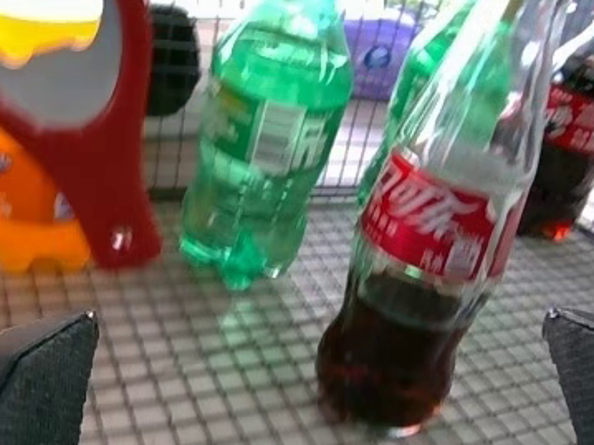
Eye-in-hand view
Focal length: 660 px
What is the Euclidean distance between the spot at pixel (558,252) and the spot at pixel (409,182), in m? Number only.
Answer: 0.262
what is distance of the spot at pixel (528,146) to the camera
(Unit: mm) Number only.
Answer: 218
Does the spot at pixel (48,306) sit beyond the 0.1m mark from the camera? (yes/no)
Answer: yes
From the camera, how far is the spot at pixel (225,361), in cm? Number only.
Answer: 27.0
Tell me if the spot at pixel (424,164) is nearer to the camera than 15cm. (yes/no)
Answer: no
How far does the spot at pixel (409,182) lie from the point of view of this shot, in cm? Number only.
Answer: 22.0
